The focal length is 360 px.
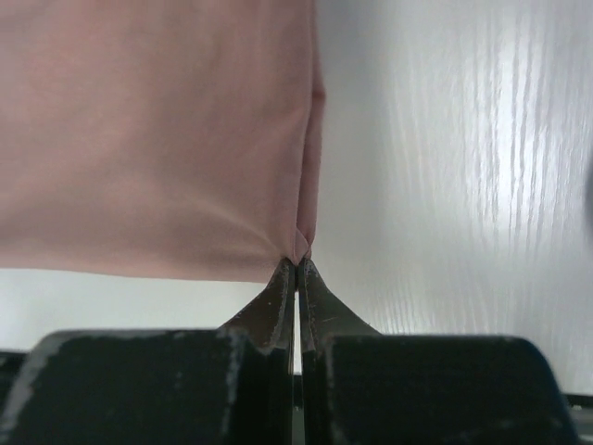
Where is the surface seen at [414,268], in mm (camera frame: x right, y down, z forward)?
(67, 27, 209)

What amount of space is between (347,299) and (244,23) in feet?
0.55

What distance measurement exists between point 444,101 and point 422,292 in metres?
0.11

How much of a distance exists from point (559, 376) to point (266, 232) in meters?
0.19

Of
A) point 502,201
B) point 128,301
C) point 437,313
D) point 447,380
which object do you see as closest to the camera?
point 447,380

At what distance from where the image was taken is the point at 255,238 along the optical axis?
0.685 feet

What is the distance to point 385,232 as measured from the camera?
206 millimetres

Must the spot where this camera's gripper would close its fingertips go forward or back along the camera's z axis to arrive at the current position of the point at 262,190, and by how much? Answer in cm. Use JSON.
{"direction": "forward", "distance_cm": 4.8}

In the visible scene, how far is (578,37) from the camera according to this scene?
0.483 ft

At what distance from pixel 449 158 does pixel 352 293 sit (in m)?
0.10

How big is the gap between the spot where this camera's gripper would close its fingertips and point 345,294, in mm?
92

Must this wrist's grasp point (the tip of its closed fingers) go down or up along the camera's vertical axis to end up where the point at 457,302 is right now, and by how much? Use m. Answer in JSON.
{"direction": "down", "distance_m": 0.031}

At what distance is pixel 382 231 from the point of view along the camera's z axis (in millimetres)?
206

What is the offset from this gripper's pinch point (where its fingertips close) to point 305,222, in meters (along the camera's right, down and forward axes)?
(0.005, -0.016, 0.047)

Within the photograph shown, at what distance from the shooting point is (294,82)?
17.8cm

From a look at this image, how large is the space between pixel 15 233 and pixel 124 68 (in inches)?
5.80

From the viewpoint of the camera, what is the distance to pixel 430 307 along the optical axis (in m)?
0.22

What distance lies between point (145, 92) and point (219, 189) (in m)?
0.07

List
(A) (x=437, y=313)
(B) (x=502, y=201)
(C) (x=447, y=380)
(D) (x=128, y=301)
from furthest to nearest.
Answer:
(D) (x=128, y=301)
(A) (x=437, y=313)
(B) (x=502, y=201)
(C) (x=447, y=380)

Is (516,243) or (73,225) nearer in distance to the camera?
(516,243)

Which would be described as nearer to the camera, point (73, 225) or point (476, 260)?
point (476, 260)

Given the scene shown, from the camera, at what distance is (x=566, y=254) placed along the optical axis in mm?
182

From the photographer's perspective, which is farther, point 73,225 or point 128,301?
point 128,301

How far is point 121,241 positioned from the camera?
23.5cm

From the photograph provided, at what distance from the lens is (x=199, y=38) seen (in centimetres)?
18.0

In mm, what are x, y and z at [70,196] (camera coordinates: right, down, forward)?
(-148, -16, 235)

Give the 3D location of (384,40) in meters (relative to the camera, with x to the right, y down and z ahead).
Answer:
(0.040, -0.084, 0.168)
